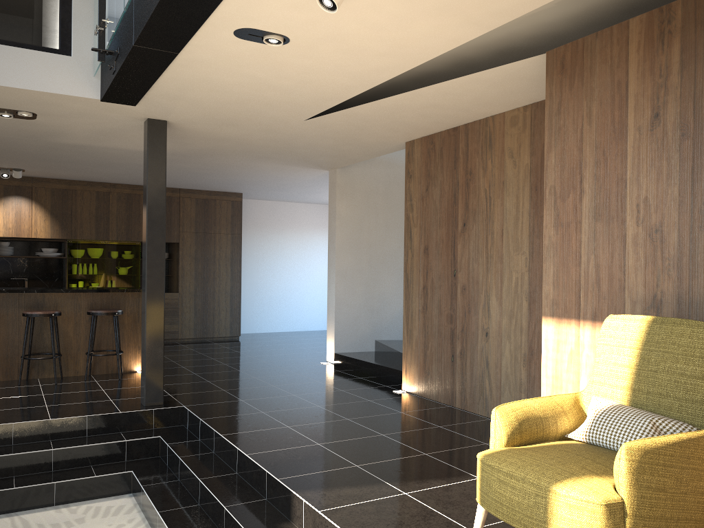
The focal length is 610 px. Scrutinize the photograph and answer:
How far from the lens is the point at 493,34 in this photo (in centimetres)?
439

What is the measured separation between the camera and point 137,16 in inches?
144

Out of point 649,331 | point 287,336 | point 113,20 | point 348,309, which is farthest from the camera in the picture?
point 287,336

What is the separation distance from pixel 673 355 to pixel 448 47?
2.22m

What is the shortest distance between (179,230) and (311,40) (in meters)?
7.53

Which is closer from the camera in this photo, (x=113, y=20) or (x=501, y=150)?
(x=113, y=20)

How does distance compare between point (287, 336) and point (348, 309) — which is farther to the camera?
point (287, 336)

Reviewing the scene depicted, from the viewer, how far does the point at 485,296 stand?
216 inches

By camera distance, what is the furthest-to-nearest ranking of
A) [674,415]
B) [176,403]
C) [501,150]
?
[176,403], [501,150], [674,415]

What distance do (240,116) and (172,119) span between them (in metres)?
0.69

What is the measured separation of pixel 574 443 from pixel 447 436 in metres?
2.05

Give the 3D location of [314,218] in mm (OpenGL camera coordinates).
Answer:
(-796, 1149, -12956)

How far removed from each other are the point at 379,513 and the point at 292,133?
13.4 ft

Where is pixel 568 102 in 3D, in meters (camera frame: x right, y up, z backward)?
(1.31, 1.03, -3.68)

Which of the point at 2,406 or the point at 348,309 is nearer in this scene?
the point at 2,406

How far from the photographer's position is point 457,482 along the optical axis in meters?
3.77

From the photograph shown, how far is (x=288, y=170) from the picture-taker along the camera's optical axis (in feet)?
28.3

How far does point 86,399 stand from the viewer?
5.95 meters

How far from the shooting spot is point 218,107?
528 cm

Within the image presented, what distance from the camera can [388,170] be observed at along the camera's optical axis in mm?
8645

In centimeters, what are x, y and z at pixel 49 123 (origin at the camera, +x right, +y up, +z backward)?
(-295, 145, -595)

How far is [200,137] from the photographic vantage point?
21.3 feet

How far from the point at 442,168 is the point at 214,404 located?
3.19 m
